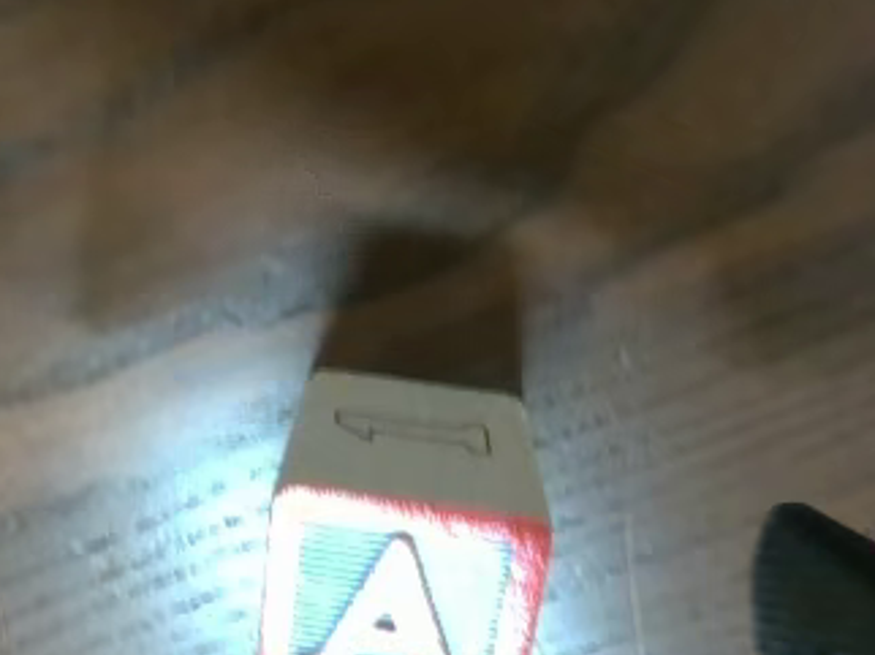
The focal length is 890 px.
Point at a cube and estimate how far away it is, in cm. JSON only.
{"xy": [411, 534], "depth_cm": 9.4}
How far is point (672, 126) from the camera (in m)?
0.108
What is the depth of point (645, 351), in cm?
11.6
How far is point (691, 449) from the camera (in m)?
0.119
